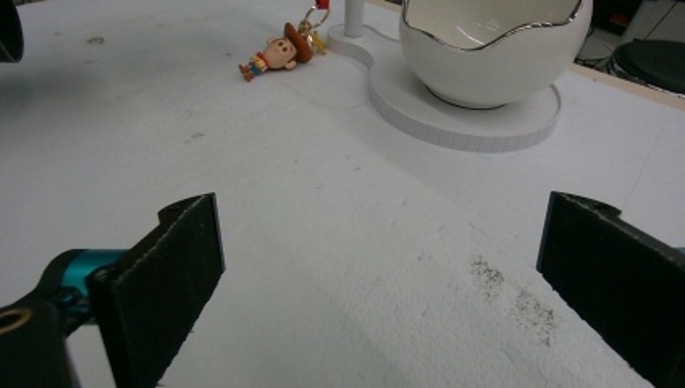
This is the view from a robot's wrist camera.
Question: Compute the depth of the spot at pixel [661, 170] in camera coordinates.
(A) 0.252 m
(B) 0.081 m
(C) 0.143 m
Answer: (A)

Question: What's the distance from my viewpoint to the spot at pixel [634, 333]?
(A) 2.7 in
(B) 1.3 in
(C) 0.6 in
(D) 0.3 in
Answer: (A)

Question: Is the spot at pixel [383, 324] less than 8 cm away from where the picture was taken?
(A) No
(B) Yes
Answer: (A)

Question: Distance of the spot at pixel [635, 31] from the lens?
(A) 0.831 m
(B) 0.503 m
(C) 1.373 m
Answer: (C)

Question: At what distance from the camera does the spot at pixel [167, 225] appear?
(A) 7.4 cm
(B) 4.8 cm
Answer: (A)

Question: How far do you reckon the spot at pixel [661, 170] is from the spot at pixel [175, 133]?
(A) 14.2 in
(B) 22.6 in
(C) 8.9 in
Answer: (A)

